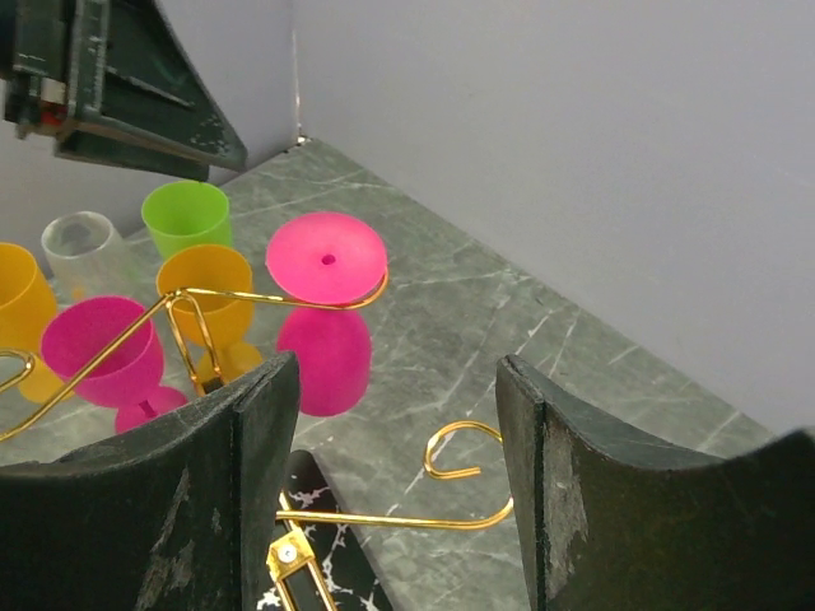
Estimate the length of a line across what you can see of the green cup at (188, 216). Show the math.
Actual size ≈ 8.1 cm
Opposite edges: (146, 225), (228, 209)
Apparent size = √((228 - 146)² + (225 - 209)²) = 84 px
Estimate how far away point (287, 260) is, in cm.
31.2
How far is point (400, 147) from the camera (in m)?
0.766
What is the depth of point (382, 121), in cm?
75.4
